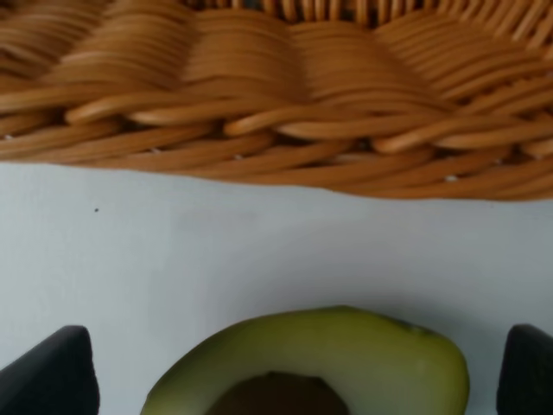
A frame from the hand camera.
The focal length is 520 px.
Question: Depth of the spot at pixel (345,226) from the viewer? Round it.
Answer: 0.16 m

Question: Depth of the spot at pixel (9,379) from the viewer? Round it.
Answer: 0.09 m

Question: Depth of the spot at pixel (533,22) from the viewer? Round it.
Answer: 0.11 m

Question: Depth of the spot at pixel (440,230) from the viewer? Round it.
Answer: 0.16 m

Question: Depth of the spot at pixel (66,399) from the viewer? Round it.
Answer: 0.10 m

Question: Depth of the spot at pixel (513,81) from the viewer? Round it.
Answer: 0.10 m

